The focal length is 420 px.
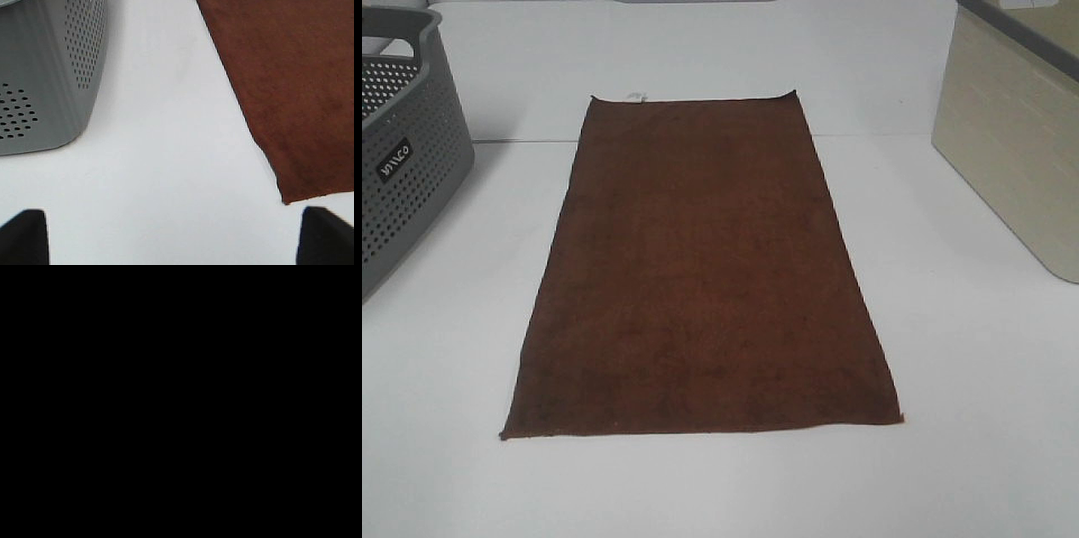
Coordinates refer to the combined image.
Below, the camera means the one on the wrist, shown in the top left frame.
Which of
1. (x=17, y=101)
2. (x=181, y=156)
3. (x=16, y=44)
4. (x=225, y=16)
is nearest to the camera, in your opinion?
(x=16, y=44)

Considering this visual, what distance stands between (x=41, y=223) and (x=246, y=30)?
517 mm

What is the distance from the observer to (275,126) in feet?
1.54

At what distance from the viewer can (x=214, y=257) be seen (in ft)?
1.24

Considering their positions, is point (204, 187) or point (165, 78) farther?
point (165, 78)

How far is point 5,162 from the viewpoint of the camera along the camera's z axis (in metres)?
0.46

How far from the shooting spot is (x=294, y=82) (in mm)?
513

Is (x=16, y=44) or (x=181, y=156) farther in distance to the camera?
(x=181, y=156)

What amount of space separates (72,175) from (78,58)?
0.12m

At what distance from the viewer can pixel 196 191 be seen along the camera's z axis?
42.2cm

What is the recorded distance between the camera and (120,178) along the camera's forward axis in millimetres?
437

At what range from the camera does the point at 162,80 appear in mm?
530

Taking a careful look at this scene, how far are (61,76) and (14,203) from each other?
13.7 cm

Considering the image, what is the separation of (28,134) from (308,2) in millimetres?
437

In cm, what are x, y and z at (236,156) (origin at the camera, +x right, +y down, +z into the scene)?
(6.3, 2.5, 44.8)

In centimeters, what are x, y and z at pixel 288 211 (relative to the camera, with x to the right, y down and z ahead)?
(10.6, 7.5, 40.3)

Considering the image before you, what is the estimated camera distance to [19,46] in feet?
1.14
